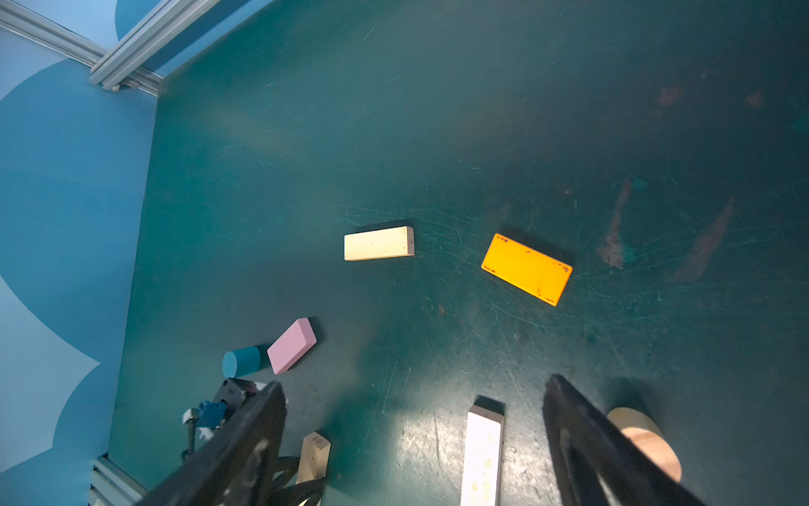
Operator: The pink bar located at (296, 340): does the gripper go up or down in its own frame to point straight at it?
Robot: Down
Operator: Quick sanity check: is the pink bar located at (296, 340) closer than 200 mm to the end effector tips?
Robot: No
